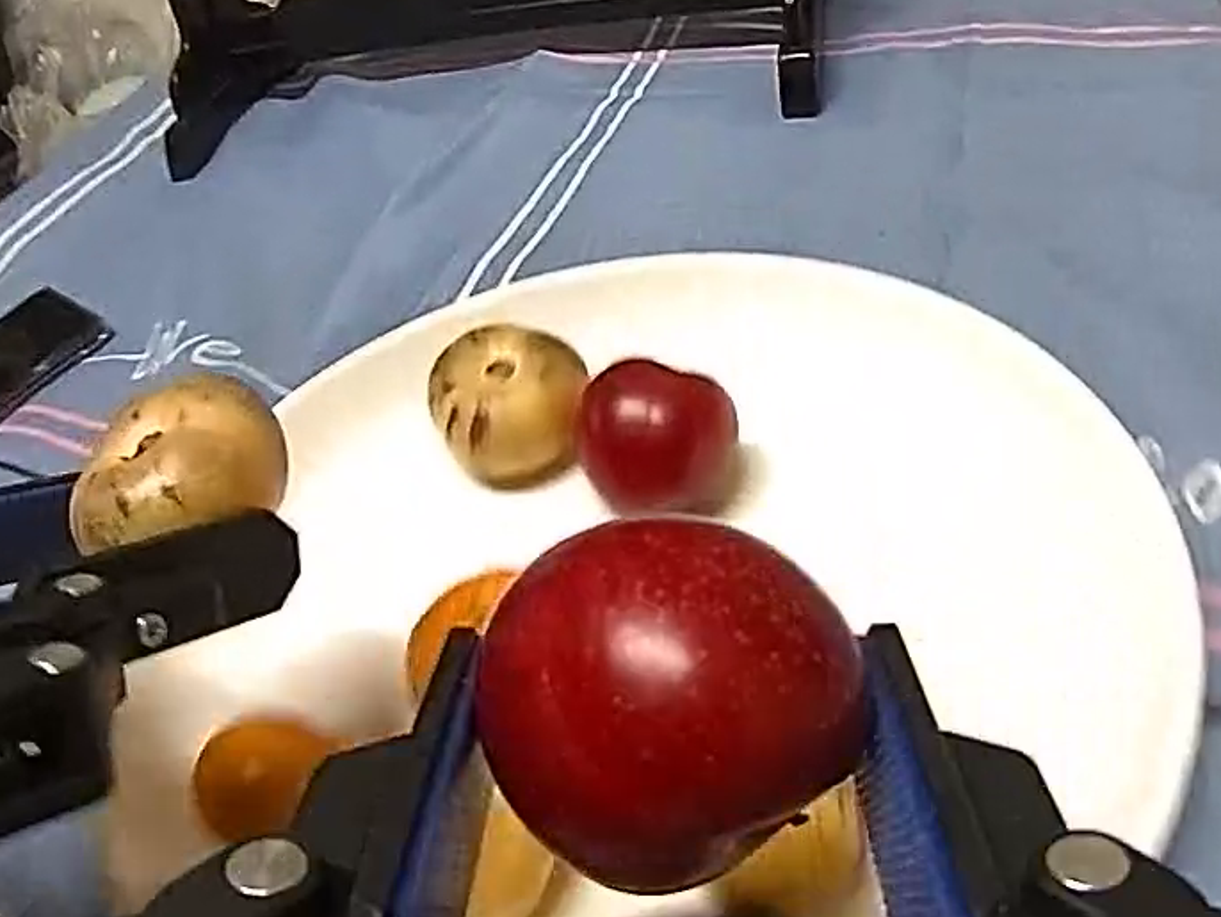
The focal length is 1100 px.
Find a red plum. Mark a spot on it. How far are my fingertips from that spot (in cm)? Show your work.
Where the fingertips would meet: pixel (691, 682), depth ≈ 12.9 cm
Red plum: pixel (668, 702), depth ≈ 9.2 cm
Forward = object depth − fingertip depth = 9.2 − 12.9 = -3.7 cm
Right of the fingertips ≈ -0.2 cm
Down from the fingertips ≈ -0.9 cm
Total distance = √(forward² + right² + down²) = √((-3.7)² + (-0.2)² + (-0.9)²) = 3.8 cm
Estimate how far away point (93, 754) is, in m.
0.109
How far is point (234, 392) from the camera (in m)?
0.189
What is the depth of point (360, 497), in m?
0.304
